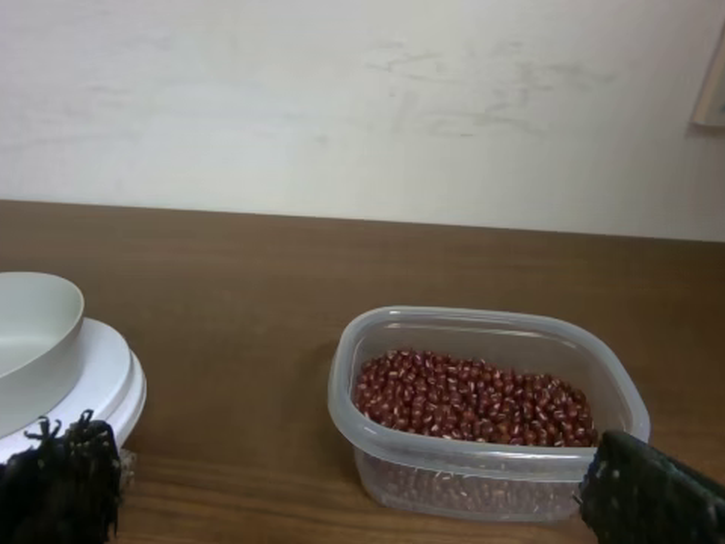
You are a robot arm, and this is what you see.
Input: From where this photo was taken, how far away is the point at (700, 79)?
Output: 52.1 centimetres.
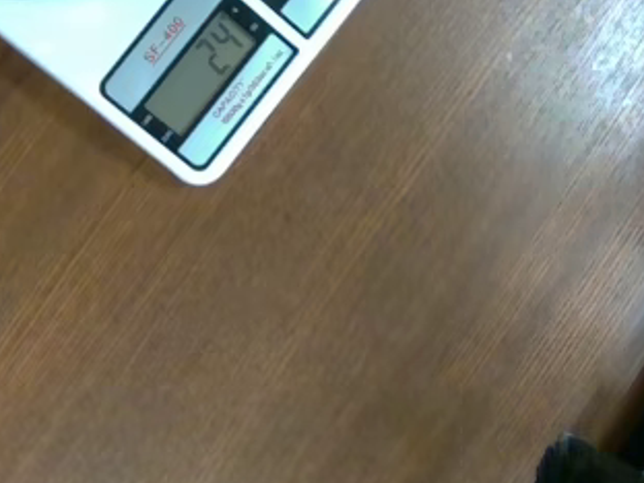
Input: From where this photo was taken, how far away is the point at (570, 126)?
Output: 32.7 centimetres.
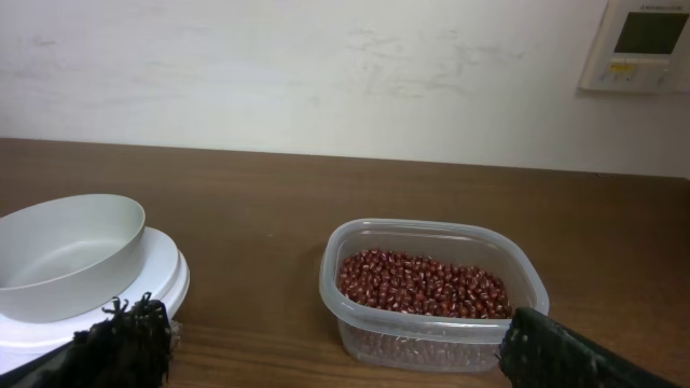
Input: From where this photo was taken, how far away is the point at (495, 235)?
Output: 30.2 centimetres.
